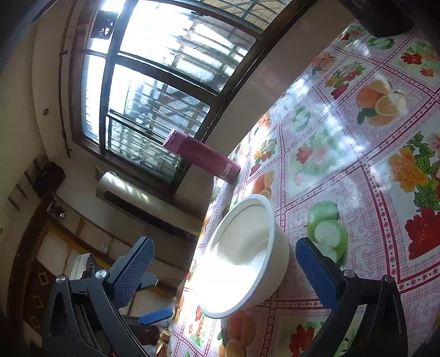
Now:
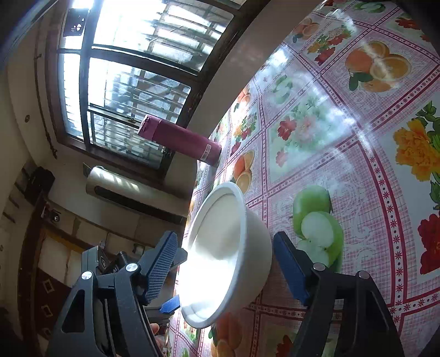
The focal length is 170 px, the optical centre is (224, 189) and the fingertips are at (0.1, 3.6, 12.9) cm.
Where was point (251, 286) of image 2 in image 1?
[270, 286]
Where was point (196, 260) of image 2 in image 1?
[216, 264]
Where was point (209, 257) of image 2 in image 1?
[227, 262]
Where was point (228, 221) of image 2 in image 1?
[249, 230]
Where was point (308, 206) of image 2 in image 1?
[320, 216]
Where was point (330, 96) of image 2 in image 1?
[342, 128]
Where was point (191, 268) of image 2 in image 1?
[210, 272]
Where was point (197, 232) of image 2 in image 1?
[219, 238]
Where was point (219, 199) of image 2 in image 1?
[244, 209]
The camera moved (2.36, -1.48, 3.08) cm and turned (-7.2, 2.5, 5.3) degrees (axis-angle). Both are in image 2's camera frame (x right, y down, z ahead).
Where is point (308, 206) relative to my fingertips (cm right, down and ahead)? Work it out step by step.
Same point in image 1: (320, 216)
Lens distortion: large, but it mostly cancels out here
Without the rotation = (320, 216) rotated by (7.2, -2.5, -5.3) degrees = (311, 186)
Parallax in y = 186 - 206 = -20 px
Pixels from centre = 186 - 189 = -3 px
Depth = (focal length * move down - pixels from centre * move ahead) / parallax = (170 * (-1.48) - (-3) * 3.08) / (-20) = (-251.6 - (-9.24)) / (-20) = -242.36 / (-20) = 12.1 cm
Right of the camera ~ 6.6 cm
Down from the camera ~ 1.4 cm
From the fingertips = (right, down, depth) - fingertips = (6.6, 1.4, 12.1) - (0.1, 3.6, 12.9) = (6.5, -2.2, -0.8) cm
Between the fingers? no
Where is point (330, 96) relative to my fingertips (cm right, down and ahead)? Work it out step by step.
Same point in image 1: (342, 128)
Lens distortion: too large to triangulate
Estimated depth ~ 13.1 cm
Right of the camera ~ 11.1 cm
Down from the camera ~ -9.7 cm
From the fingertips = (right, down, depth) - fingertips = (11.1, -9.7, 13.1) - (0.1, 3.6, 12.9) = (11.0, -13.3, 0.2) cm
Between the fingers? no
